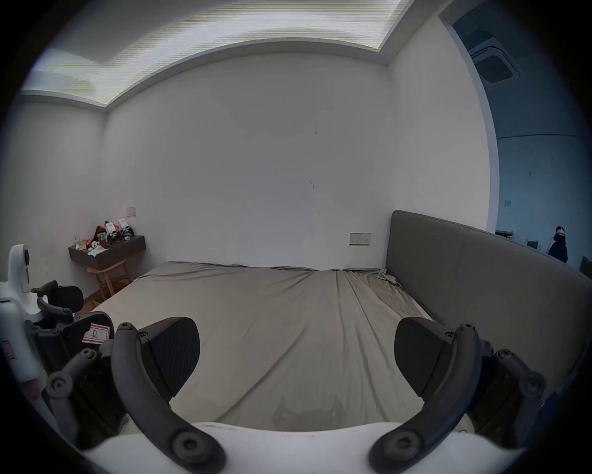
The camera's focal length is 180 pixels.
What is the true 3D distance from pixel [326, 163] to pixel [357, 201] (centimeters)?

About 36.8 cm.

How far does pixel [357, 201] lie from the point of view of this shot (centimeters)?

About 127.2 cm.

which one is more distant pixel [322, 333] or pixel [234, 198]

Pixel [234, 198].

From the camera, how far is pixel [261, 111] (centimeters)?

About 110.1 cm.

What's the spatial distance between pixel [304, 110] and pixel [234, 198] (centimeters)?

About 86.8 cm.

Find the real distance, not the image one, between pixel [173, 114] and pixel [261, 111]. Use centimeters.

About 85.7 cm.

